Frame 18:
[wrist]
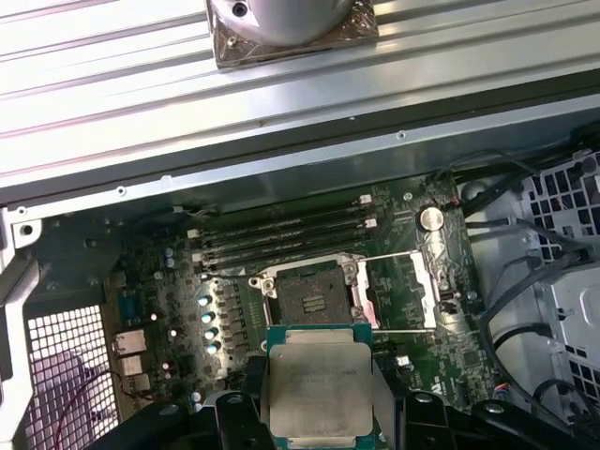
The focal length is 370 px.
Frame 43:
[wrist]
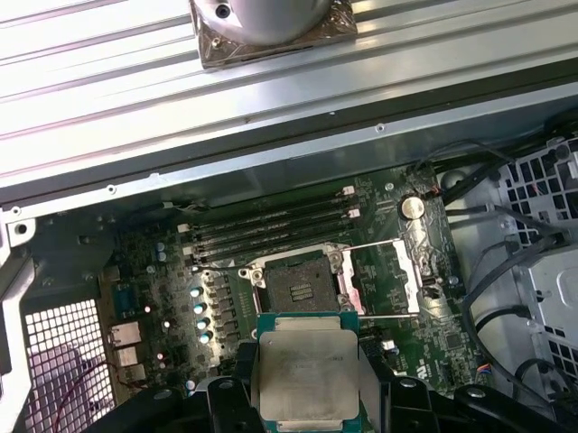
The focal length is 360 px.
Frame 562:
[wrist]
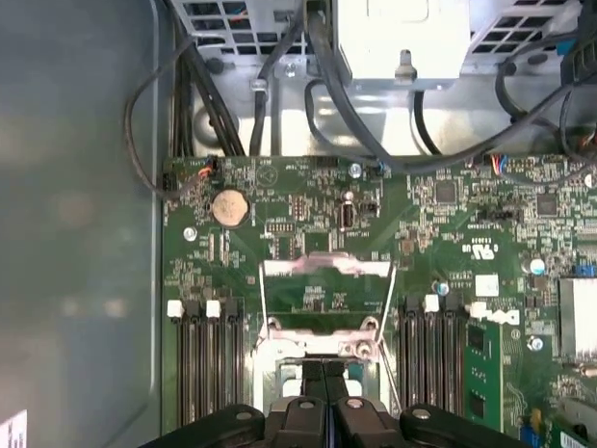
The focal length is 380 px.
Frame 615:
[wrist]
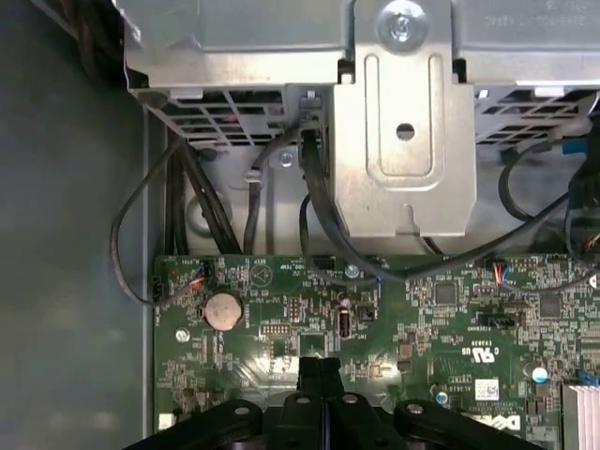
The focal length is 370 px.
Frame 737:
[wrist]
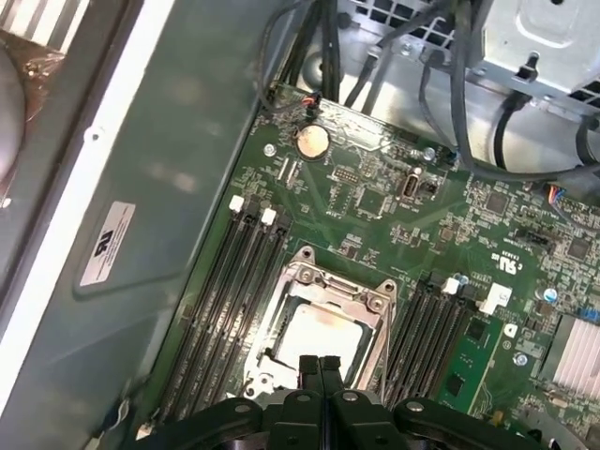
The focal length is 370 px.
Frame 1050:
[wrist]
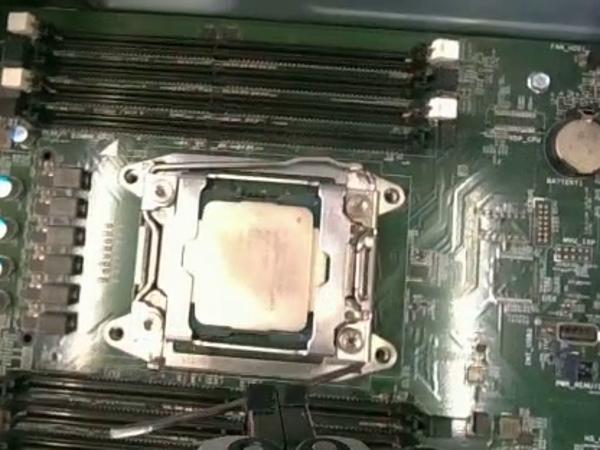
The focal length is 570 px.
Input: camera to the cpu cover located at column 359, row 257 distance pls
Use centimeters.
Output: 20.2 centimetres
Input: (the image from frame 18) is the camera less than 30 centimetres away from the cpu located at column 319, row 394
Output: yes
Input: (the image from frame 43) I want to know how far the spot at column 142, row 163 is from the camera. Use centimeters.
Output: 17.9 centimetres
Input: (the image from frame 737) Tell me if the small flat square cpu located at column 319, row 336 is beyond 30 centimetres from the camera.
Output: no
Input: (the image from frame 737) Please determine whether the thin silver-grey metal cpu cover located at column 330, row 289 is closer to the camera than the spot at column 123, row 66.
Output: no
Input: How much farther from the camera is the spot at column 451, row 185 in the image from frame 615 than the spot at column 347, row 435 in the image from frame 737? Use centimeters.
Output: 3.0 centimetres
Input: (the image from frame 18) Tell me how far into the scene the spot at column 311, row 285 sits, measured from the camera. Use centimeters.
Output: 31.8 centimetres
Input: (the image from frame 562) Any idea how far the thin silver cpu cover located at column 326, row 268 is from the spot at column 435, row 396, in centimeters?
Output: 9.3 centimetres
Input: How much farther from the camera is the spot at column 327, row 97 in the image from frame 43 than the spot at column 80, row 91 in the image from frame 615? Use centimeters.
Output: 20.6 centimetres
